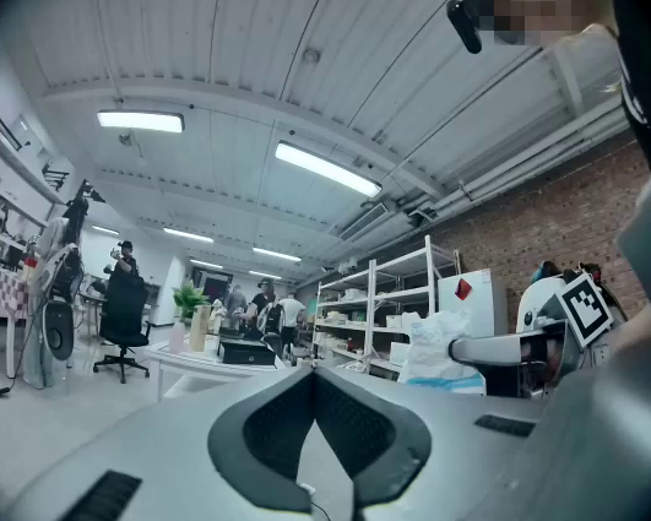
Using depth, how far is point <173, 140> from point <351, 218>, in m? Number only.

3.2

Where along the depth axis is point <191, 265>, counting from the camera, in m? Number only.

5.3

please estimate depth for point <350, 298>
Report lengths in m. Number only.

3.3

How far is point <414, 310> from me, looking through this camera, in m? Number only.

2.6

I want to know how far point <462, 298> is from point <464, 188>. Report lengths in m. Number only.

1.3

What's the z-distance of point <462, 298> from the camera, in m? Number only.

1.5

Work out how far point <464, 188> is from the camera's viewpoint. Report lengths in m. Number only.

1.9

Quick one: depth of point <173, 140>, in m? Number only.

1.9

